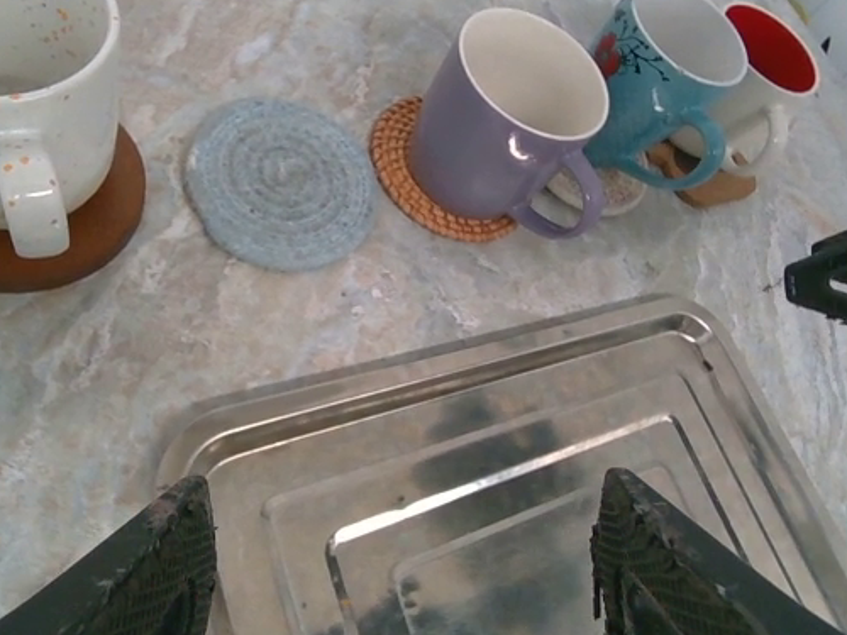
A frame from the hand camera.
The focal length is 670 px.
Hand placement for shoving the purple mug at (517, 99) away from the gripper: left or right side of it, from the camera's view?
Left
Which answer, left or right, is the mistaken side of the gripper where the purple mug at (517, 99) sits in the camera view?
Left
